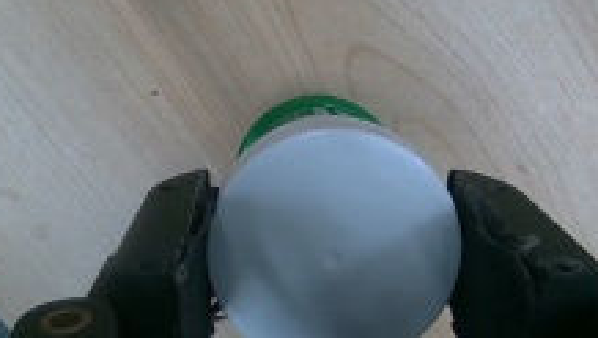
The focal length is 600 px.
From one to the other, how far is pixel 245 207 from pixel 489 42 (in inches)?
3.66

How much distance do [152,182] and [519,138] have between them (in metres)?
0.10

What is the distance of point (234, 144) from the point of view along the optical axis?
159 mm

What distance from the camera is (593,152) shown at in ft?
0.52

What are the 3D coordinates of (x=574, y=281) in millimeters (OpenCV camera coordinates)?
(33, 13, 71)

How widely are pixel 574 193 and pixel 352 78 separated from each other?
6.7 cm

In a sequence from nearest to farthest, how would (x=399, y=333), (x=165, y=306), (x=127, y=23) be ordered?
(x=165, y=306) → (x=399, y=333) → (x=127, y=23)

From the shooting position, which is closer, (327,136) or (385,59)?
(327,136)

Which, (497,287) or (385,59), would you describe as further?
(385,59)

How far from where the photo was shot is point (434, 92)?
0.510ft

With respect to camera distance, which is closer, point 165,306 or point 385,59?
point 165,306

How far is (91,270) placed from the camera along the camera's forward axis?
167 mm

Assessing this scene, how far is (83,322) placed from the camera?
0.07m

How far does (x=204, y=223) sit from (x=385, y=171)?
2.8 cm

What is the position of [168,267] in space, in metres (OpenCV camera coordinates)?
(-0.016, 0.012, 0.072)

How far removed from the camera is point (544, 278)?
0.07 meters

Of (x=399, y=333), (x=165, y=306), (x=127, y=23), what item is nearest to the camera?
(x=165, y=306)

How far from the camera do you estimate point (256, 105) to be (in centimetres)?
15.7

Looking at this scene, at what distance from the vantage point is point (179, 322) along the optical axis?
0.07 meters

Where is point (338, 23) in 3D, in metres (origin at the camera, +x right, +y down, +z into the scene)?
(0.010, -0.037, 0.152)

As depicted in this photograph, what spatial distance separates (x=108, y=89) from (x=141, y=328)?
9.8 centimetres

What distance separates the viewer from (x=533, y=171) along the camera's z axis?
0.525 feet

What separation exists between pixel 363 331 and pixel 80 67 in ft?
0.35
